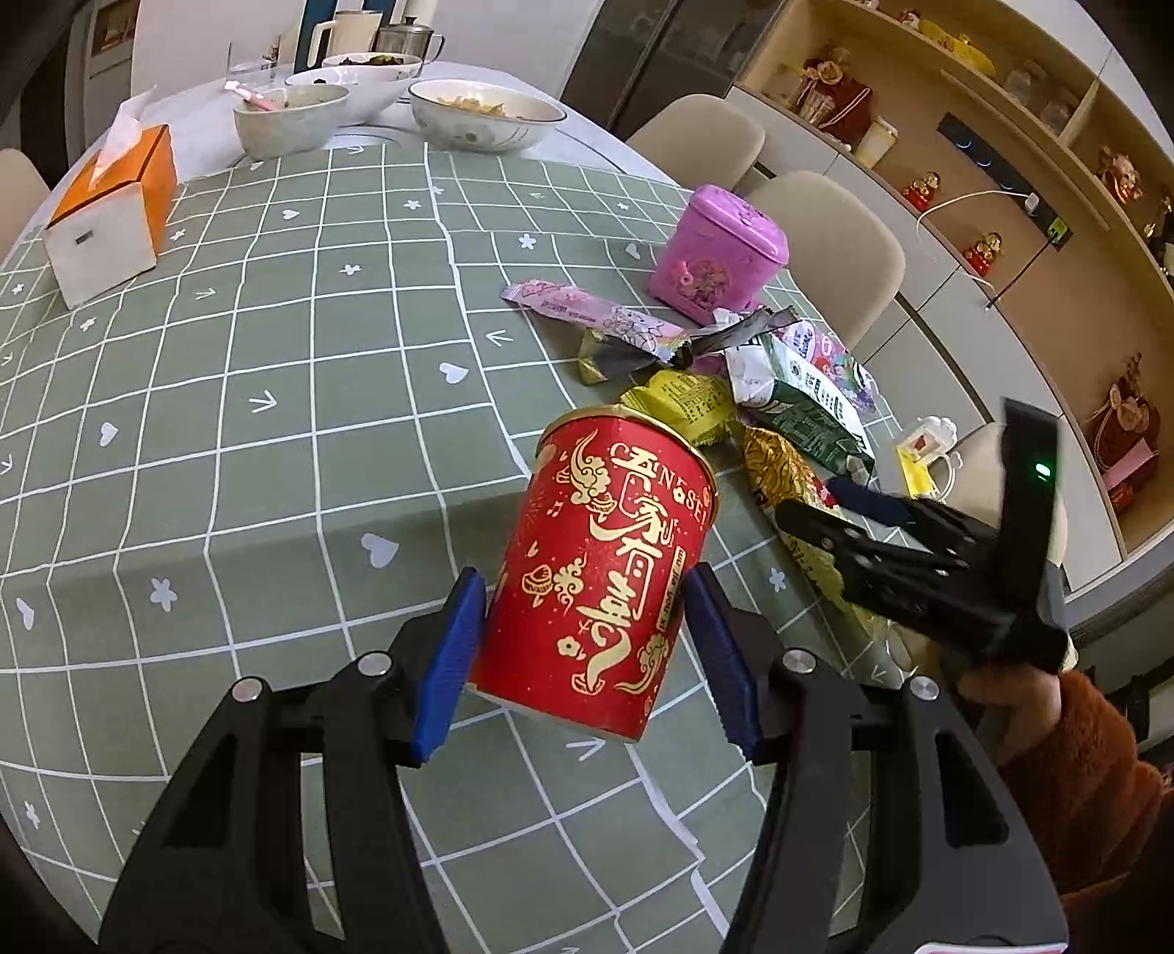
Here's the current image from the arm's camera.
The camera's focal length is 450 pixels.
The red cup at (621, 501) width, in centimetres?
roughly 4.5 centimetres
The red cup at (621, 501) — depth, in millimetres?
roughly 112 millimetres
